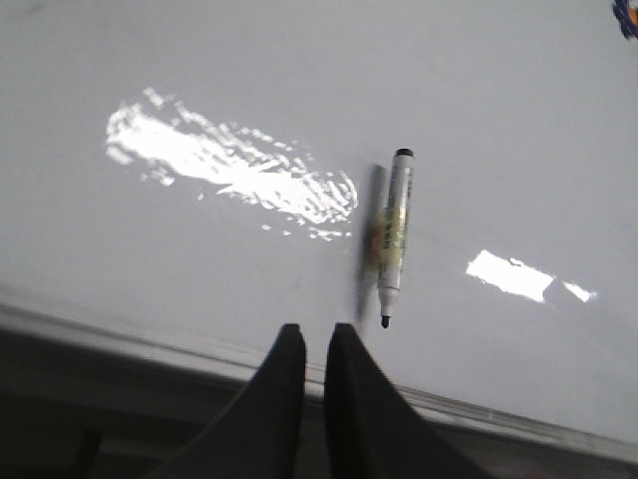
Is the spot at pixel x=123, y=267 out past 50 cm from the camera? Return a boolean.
false
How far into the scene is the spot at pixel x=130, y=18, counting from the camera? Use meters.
about 0.295 m
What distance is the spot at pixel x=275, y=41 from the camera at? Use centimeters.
about 35.3 cm
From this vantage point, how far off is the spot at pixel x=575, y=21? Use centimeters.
about 61.3 cm
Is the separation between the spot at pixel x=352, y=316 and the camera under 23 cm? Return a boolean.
false
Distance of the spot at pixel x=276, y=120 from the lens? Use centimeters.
about 34.0 cm
